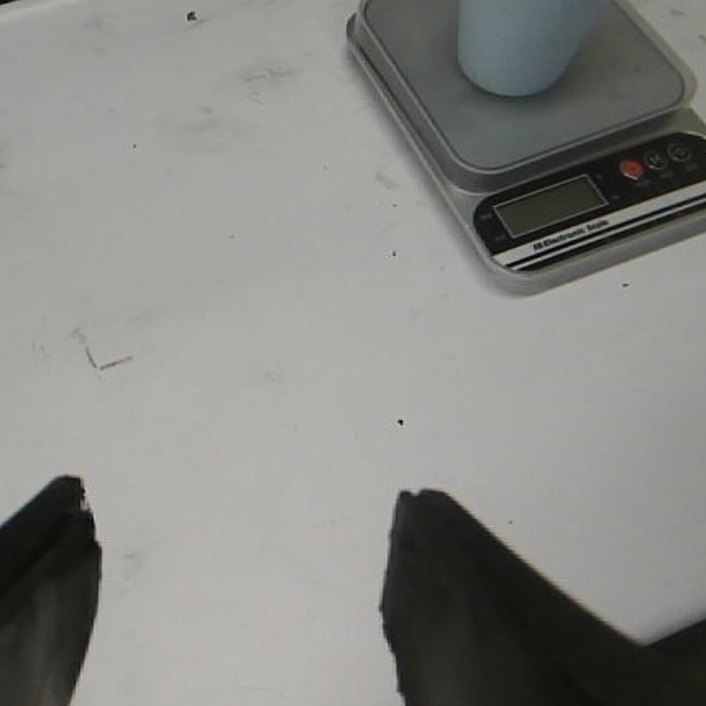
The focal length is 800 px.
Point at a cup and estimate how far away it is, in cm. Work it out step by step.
Position in the image: (526, 41)
Edges: (457, 48), (578, 48)
Size in pixels = 578 - 457 = 121 px
Real size ~ 5.9 cm
Distance = focal length * real size / size in pixels = 800 * 5.9 / 121 = 39.0 cm
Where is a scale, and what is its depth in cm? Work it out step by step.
Position in the image: (583, 204)
Edges: (436, 176), (657, 38)
Size in pixels = sqrt((657 - 436)**2 + (176 - 38)**2) = 261 px
Real size ~ 14.6 cm
Distance = focal length * real size / size in pixels = 800 * 14.6 / 261 = 44.8 cm
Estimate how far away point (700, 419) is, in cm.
37.5
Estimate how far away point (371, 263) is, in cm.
42.3
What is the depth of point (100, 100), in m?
0.484
